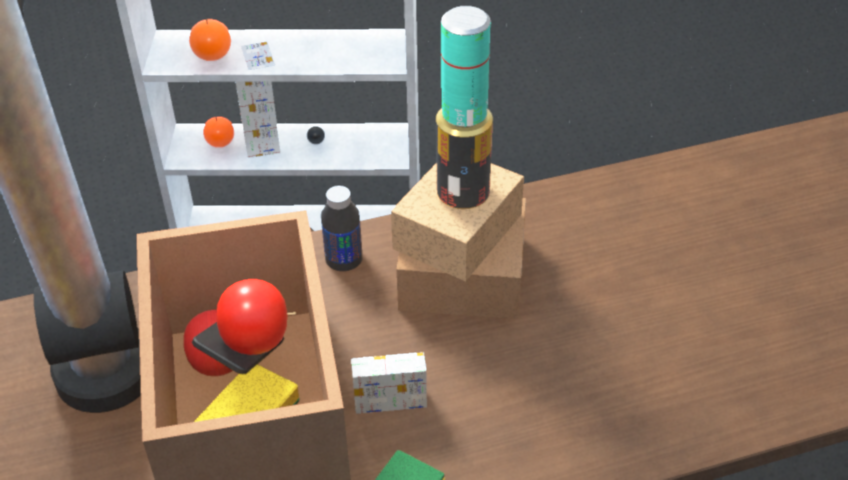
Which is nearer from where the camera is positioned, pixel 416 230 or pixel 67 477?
pixel 67 477

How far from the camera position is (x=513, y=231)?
146.0cm

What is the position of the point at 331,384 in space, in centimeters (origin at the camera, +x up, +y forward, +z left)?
(-14.8, 116.9, 9.5)

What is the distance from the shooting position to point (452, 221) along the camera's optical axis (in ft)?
4.519

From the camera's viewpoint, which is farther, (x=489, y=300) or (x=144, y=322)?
(x=489, y=300)

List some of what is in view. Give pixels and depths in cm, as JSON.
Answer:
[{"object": "bottle", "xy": [341, 231], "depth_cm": 146.9}, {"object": "can", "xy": [463, 162], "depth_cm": 133.4}]

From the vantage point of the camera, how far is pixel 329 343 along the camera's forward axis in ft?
3.964

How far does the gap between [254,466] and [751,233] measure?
0.771 m

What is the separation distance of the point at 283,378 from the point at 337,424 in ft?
0.662

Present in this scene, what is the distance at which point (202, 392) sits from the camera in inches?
54.10

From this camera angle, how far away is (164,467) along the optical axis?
45.54 inches

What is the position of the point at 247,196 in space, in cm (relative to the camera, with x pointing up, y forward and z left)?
(10.4, 270.8, 42.0)

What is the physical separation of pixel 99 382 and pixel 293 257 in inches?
10.72

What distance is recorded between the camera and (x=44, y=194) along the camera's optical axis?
3.638 ft

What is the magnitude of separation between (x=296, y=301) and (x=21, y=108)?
1.661 feet

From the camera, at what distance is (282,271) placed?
1.403 metres

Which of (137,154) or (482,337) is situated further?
(137,154)

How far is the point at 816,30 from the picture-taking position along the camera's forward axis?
10.400ft
